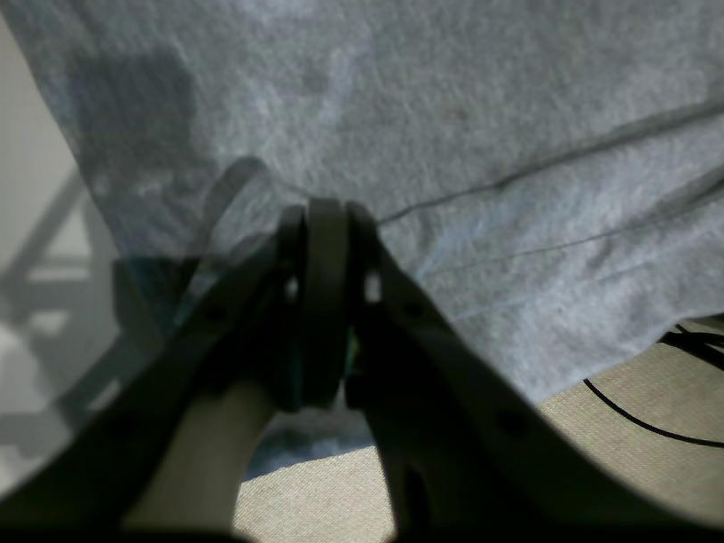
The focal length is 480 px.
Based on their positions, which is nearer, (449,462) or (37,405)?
(449,462)

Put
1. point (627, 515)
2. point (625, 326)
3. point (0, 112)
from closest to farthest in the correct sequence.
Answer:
point (627, 515)
point (0, 112)
point (625, 326)

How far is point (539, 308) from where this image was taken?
242mm

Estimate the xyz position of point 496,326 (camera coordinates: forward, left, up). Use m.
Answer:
(0.237, -0.063, -0.026)

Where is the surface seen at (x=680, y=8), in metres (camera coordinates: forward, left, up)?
(0.235, -0.145, 0.121)

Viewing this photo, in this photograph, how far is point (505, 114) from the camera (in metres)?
0.215

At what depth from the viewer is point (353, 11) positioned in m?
0.192

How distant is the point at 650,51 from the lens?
0.232 meters

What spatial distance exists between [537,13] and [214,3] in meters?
0.134

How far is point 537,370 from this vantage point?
0.820ft

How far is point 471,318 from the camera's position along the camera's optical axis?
23.1 cm

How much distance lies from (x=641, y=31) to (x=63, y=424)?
0.308 metres

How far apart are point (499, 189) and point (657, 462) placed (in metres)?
1.429

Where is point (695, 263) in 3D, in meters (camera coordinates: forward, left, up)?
(0.270, -0.174, 0.004)

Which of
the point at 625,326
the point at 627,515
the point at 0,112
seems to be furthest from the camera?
the point at 625,326

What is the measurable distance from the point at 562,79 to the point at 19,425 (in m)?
0.279

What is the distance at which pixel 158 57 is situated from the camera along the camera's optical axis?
0.587 ft

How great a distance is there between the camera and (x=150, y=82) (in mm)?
179

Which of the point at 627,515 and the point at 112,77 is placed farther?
the point at 112,77

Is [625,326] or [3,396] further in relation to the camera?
[625,326]

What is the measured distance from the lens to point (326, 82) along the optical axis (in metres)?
0.192

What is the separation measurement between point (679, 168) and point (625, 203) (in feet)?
0.106

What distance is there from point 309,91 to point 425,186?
62mm
